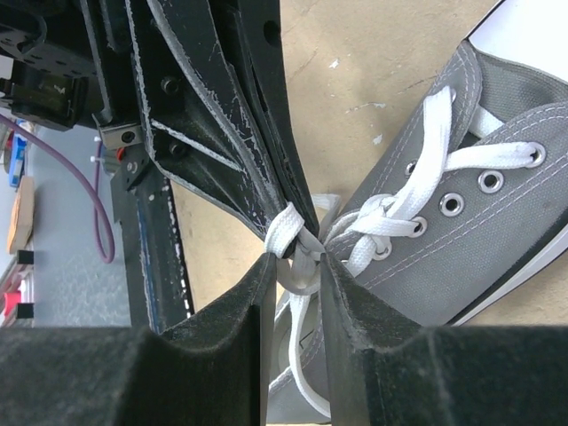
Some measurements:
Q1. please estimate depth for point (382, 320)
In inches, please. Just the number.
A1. 3.1

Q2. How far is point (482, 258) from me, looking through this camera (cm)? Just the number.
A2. 14.8

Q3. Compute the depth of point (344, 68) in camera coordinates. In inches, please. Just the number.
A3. 10.2

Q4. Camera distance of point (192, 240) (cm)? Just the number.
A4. 37.6

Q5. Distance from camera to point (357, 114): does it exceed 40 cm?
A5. no

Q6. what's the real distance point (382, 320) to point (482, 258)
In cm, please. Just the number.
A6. 8.9

